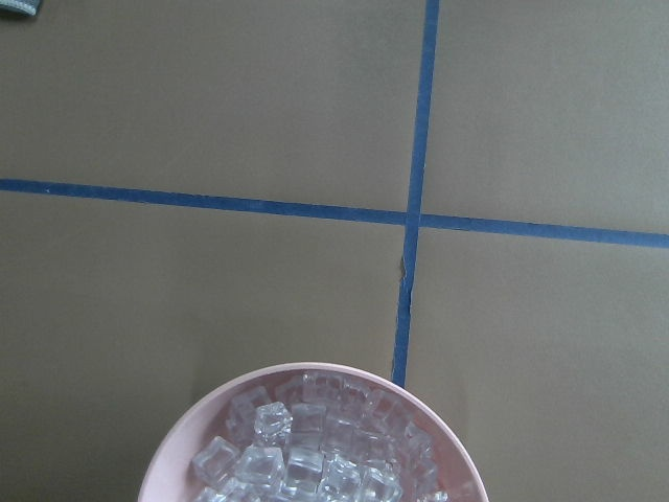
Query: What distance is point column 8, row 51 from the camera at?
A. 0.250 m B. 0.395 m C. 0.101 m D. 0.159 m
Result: B. 0.395 m
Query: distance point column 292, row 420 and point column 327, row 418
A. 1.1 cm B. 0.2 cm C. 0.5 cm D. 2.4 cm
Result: D. 2.4 cm
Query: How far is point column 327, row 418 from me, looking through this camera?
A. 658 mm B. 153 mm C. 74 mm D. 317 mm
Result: D. 317 mm
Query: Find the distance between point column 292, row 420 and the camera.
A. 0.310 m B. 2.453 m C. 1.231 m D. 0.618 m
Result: A. 0.310 m
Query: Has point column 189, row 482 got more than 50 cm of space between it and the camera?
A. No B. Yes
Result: A. No
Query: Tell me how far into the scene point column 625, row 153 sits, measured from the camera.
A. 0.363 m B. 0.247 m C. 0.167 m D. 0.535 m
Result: A. 0.363 m
